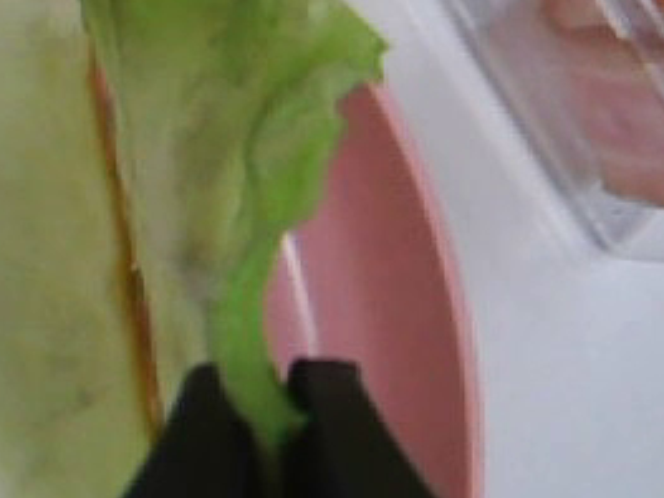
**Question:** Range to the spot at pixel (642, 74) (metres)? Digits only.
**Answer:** 0.240

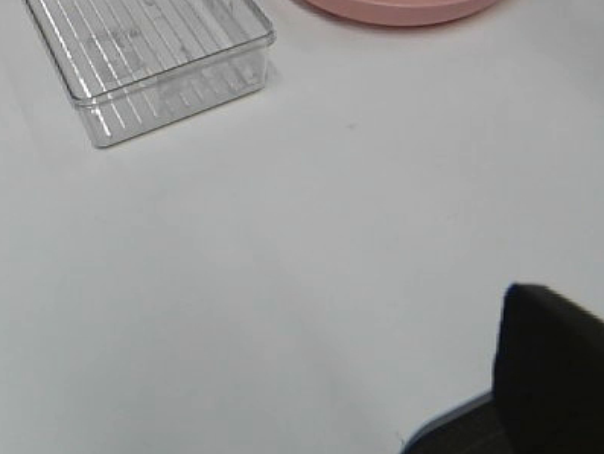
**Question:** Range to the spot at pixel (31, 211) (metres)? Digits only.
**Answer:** 0.431

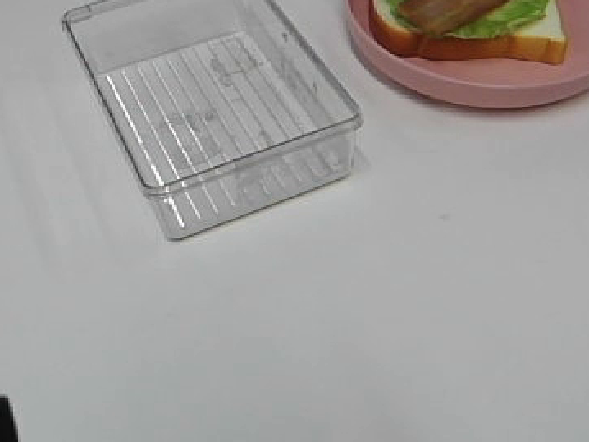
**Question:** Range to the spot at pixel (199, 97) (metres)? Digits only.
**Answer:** 0.559

